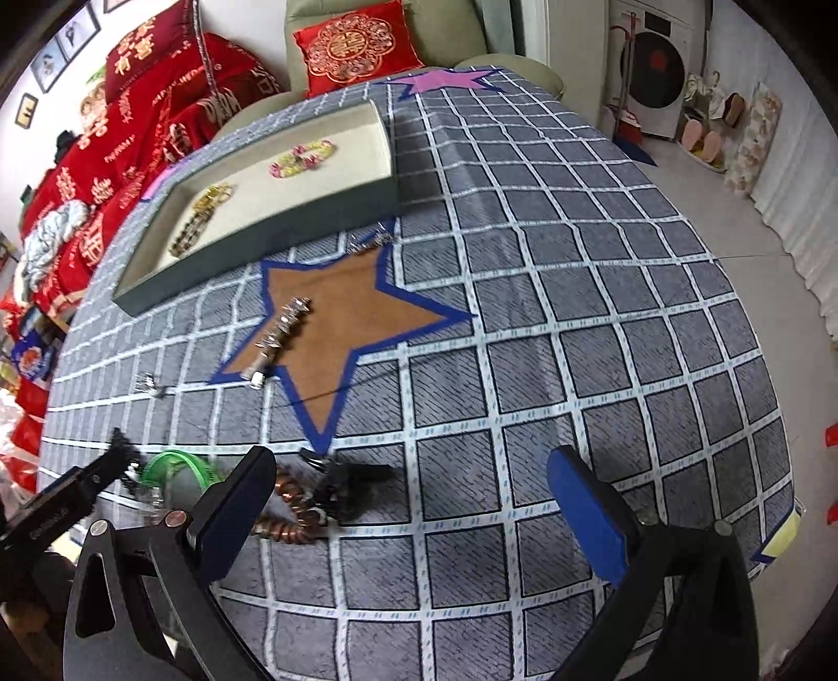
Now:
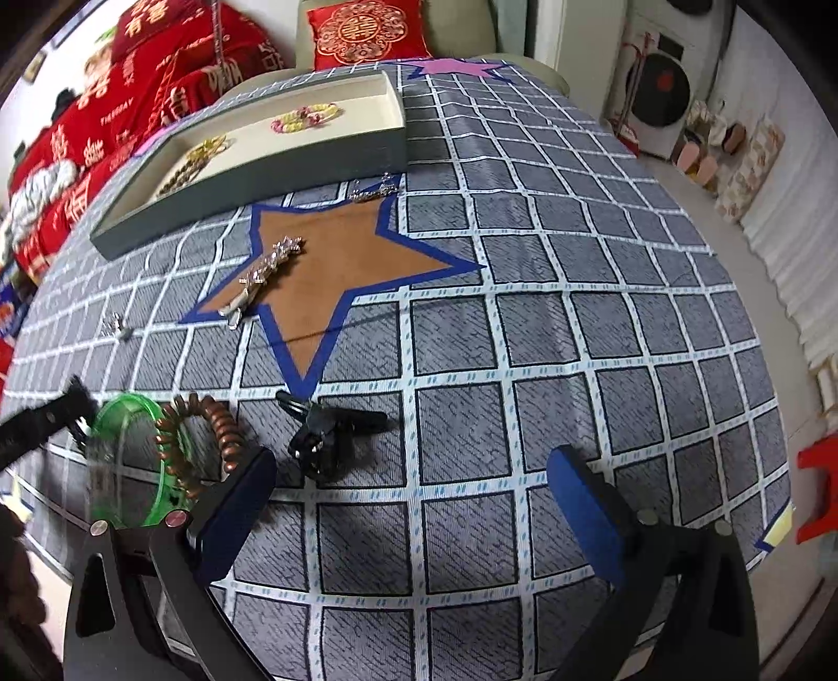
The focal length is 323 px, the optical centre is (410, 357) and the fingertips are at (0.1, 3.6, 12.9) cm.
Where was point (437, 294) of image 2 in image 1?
[432, 349]
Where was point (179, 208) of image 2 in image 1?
[193, 269]
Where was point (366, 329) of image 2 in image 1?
[372, 386]
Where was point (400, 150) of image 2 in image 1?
[393, 195]
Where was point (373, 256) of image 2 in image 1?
[374, 312]
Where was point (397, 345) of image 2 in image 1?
[399, 400]
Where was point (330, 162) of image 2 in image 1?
[328, 214]
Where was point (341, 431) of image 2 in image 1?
[355, 479]
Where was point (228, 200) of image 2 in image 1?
[237, 259]
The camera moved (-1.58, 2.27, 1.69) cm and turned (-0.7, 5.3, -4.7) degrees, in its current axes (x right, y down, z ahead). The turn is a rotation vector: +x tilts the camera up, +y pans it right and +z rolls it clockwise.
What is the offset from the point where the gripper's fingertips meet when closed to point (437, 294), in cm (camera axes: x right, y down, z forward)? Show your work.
Same point in image 1: (432, 349)
Lens distortion: small
With the camera's turn undone = (432, 349) rotated by (0.7, -5.3, 4.7) degrees = (403, 346)
Shift in y = 346 - 294 = 52 px
Pixels from centre = 346 - 357 = -11 px
Depth = (focal length * move down - pixels from centre * move ahead) / shift = (323 * 2.27 - (-11) * 1.69) / 52 = (733.21 - (-18.59)) / 52 = 751.8 / 52 = 14.5 cm
Right of the camera = (x - centre x) * depth / focal length = (437 - 410) * 14.5 / 323 = 1.2 cm
Down from the camera = (y - centre y) * depth / focal length = (294 - 357) * 14.5 / 323 = -2.8 cm
From the fingertips = (right, down, depth) - fingertips = (1.2, -2.8, 14.5) - (0.1, 3.6, 12.9) = (1.1, -6.4, 1.6) cm
Between the fingers? no
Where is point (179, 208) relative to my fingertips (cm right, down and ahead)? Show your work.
Same point in image 1: (193, 269)
Lens distortion: too large to triangulate
Depth by eye: about 17.6 cm
Right of the camera: about -17.3 cm
Down from the camera: about -11.2 cm
From the fingertips = (right, down, depth) - fingertips = (-17.3, -11.2, 17.6) - (0.1, 3.6, 12.9) = (-17.4, -14.8, 4.7) cm
Between the fingers? no
